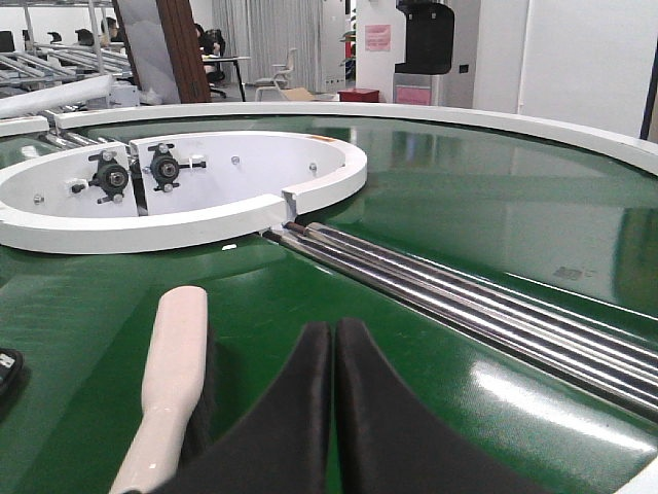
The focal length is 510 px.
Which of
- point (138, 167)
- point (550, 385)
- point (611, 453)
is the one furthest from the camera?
point (138, 167)

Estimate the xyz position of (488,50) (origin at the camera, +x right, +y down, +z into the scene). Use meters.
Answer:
(1.079, -1.213, 3.469)

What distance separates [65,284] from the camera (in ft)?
1.80

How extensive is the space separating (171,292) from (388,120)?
1.20m

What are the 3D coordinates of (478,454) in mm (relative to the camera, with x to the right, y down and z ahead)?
(19, 29, 66)

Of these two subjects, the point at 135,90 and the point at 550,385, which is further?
the point at 135,90

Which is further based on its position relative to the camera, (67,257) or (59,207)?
(59,207)

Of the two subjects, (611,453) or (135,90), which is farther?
(135,90)

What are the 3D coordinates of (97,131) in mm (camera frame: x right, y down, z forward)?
(-653, -277, 1436)

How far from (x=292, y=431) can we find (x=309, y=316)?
406 millimetres

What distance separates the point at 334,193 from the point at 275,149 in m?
0.41

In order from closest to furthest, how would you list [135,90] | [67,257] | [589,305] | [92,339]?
1. [92,339]
2. [589,305]
3. [67,257]
4. [135,90]

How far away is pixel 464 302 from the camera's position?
0.50 metres

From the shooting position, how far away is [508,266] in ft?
1.88

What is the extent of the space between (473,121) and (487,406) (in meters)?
1.15

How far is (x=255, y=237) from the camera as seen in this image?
66.4cm

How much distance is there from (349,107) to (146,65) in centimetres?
105.3

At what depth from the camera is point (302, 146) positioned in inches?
42.77

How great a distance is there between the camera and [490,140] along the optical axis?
1206 mm

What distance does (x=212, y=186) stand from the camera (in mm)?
1153

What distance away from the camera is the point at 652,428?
331 mm

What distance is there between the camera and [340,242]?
647 mm

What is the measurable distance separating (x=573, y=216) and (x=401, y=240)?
25.6 centimetres
